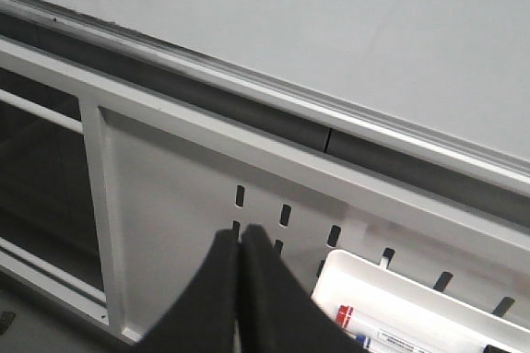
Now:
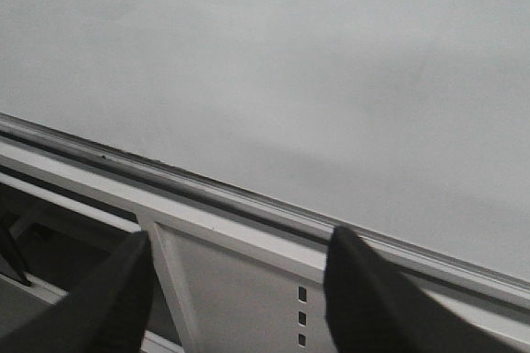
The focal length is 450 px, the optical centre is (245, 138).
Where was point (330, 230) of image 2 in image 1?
[278, 95]
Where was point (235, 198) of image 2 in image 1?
[188, 64]
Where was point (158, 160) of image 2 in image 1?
[112, 22]
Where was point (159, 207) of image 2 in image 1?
[106, 86]
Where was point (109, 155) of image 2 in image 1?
[61, 17]
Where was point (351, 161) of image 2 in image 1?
[309, 3]
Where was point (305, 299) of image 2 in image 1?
[242, 202]
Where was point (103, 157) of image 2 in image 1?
[54, 19]
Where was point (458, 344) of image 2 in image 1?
on the gripper
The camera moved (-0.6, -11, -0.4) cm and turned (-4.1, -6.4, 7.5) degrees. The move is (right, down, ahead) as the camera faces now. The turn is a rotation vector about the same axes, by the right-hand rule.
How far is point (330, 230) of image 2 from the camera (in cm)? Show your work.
Match in image 1: (278, 95)
Lens distortion: small
With the camera's turn undone = (278, 95) rotated by (4.1, 6.4, -7.5) degrees = (321, 54)
Parallax in y = 54 − 230 = -176 px
Pixels from centre = 54 − 138 = -84 px
Depth = (focal length × move down − pixels from centre × move ahead) / parallax = (450 × (-11) − (-84) × (-0.4)) / (-176) = (-4950 − 33.6) / (-176) = -4983.6 / (-176) = 28.3 cm
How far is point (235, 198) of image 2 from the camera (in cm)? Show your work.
Match in image 1: (188, 64)
Lens distortion: small
With the camera's turn undone = (188, 64) rotated by (4.1, 6.4, -7.5) degrees = (227, 36)
Parallax in y = 36 − 198 = -162 px
Pixels from centre = 36 − 138 = -102 px
Depth = (focal length × move down − pixels from centre × move ahead) / parallax = (450 × (-11) − (-102) × (-0.4)) / (-162) = (-4950 − 40.8) / (-162) = -4990.8 / (-162) = 30.8 cm
